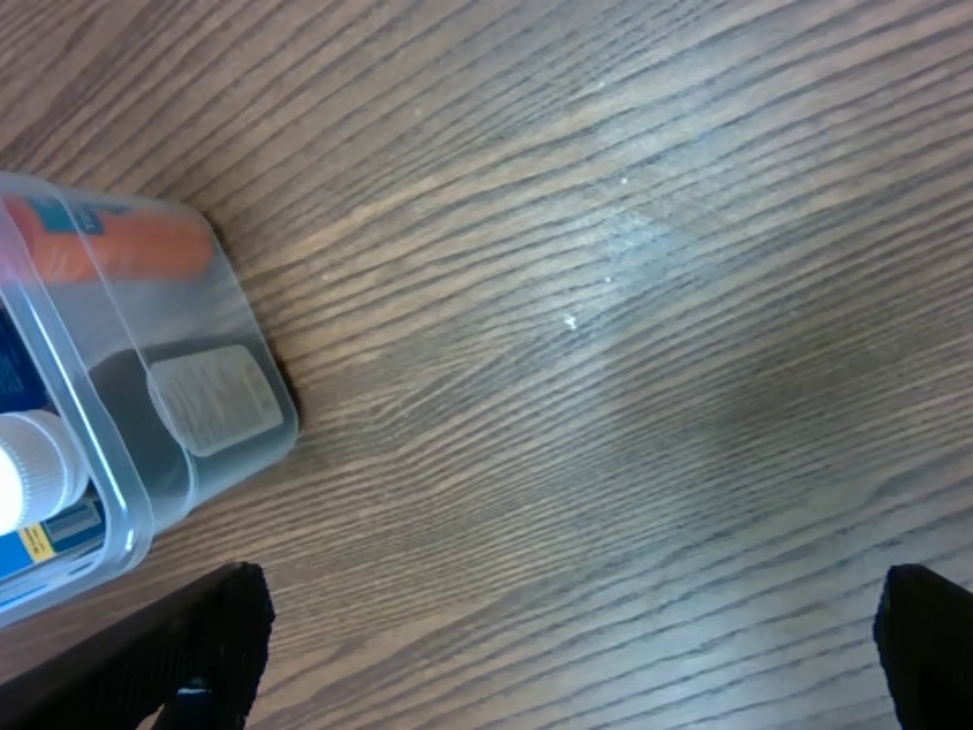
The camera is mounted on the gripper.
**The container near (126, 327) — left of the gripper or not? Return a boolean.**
true

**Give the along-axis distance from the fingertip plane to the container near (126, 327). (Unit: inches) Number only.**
5

